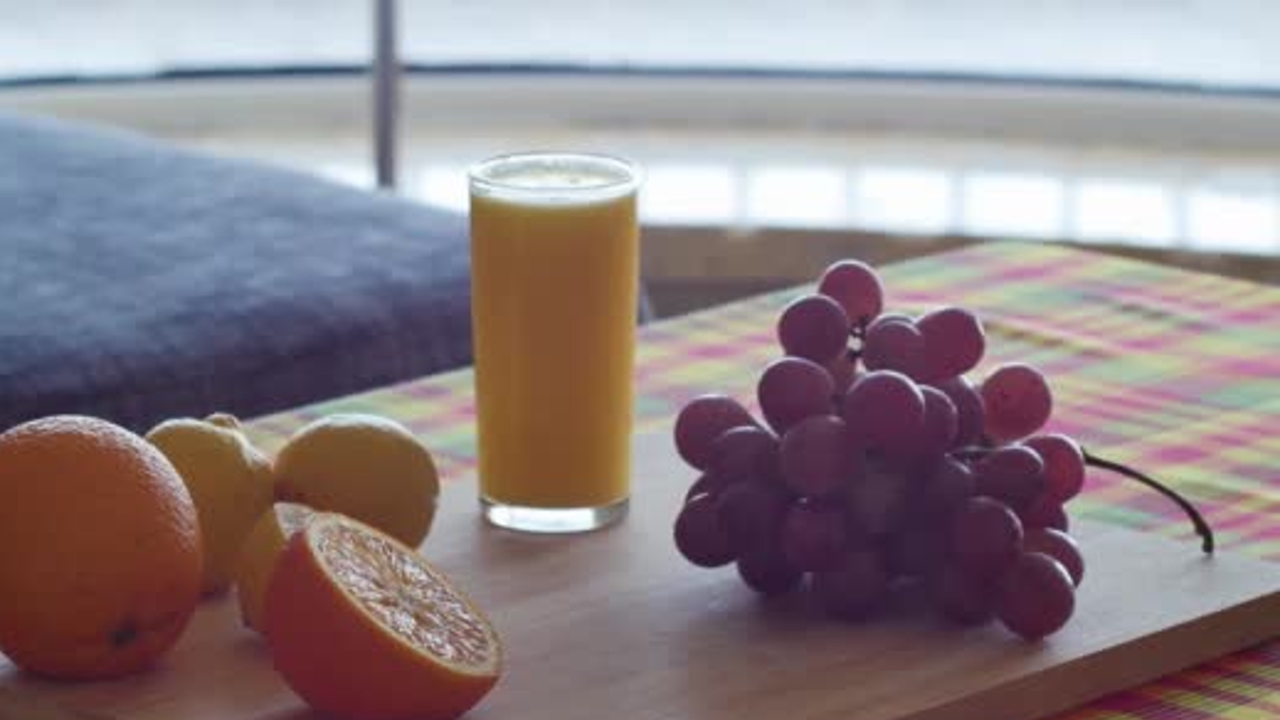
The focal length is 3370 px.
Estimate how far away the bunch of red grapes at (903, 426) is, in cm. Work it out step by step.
Edges: (675, 450), (1081, 450)
Actual span ≈ 13.5 cm
Span in pixels = 1081 − 675 = 406 px
Depth = focal length × actual span / span in pixels = 3370 × 13.5 / 406 = 112.1 cm
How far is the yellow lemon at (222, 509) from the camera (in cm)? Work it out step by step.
Edges: (168, 419), (230, 584)
Actual span ≈ 6.0 cm
Span in pixels = √((230 − 168)² + (584 − 419)²) = 176 px
Depth = focal length × actual span / span in pixels = 3370 × 6.0 / 176 = 114.9 cm
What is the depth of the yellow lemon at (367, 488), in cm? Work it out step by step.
Edges: (279, 450), (438, 506)
Actual span ≈ 5.8 cm
Span in pixels = √((438 − 279)² + (506 − 450)²) = 169 px
Depth = focal length × actual span / span in pixels = 3370 × 5.8 / 169 = 115.7 cm
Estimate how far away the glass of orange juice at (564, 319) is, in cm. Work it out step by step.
Edges: (552, 152), (564, 534)
Actual span ≈ 13.9 cm
Span in pixels = √((564 − 552)² + (534 − 152)²) = 382 px
Depth = focal length × actual span / span in pixels = 3370 × 13.9 / 382 = 122.6 cm
